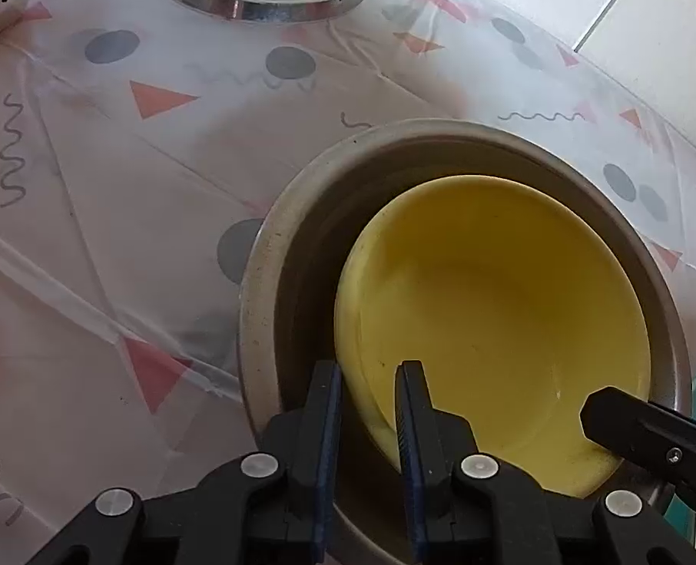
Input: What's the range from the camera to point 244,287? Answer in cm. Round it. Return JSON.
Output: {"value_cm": 12}
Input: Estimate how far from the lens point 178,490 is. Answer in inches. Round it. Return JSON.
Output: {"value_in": 6}
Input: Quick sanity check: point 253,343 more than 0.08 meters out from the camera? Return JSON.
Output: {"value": true}
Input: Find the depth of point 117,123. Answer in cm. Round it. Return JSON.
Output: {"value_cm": 19}
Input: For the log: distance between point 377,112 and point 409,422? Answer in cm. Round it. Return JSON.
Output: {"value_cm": 18}
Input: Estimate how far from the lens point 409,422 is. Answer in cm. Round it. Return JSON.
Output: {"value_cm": 9}
